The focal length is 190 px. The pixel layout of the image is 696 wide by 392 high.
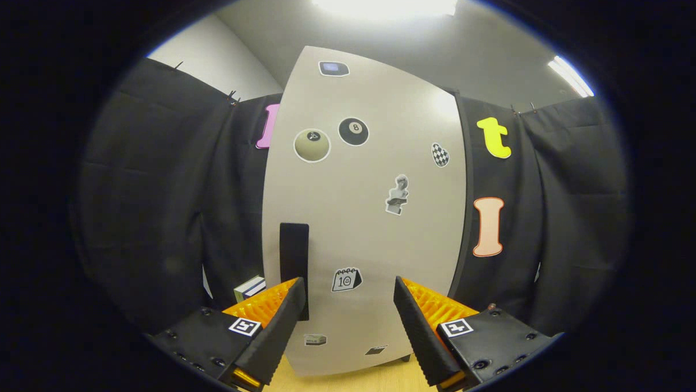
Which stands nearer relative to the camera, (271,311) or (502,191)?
(271,311)

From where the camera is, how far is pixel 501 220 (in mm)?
635

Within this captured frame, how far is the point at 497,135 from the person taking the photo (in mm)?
699

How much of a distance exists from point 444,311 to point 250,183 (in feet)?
2.908

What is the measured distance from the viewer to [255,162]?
2.651 ft

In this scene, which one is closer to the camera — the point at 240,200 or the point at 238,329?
the point at 238,329

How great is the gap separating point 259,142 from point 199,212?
52.3 centimetres

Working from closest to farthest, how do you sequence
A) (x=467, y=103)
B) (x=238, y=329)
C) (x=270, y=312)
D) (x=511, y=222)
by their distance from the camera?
1. (x=238, y=329)
2. (x=270, y=312)
3. (x=511, y=222)
4. (x=467, y=103)

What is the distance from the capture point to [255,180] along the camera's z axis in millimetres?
789

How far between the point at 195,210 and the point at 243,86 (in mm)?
1571

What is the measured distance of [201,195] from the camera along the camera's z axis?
779 mm

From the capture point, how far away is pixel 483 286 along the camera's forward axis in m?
0.594

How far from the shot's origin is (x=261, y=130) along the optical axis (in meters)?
0.838

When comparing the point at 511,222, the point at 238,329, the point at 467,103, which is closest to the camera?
the point at 238,329

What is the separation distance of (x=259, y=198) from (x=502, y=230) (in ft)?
3.635

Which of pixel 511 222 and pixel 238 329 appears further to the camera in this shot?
pixel 511 222

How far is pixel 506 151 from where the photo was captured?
0.677m

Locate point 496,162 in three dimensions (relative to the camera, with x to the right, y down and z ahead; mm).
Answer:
(705, -197, 683)

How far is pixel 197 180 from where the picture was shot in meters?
0.756

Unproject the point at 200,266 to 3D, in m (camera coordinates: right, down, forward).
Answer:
(-0.785, 0.407, 0.692)

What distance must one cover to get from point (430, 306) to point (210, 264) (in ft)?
3.440

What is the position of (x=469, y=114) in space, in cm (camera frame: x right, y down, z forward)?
(62.6, -50.5, 75.0)

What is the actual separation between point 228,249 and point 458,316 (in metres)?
0.941
